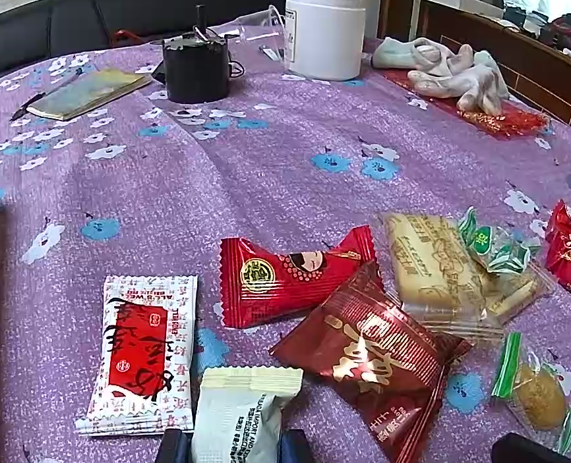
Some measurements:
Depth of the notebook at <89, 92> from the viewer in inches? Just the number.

14

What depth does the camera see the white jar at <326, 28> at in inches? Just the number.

15

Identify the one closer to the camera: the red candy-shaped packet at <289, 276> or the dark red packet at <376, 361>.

dark red packet

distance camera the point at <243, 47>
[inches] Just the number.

20

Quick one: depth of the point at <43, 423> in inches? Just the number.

4

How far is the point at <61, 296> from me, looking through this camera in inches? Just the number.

6

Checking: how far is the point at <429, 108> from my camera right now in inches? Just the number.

15

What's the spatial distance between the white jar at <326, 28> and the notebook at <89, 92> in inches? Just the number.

10

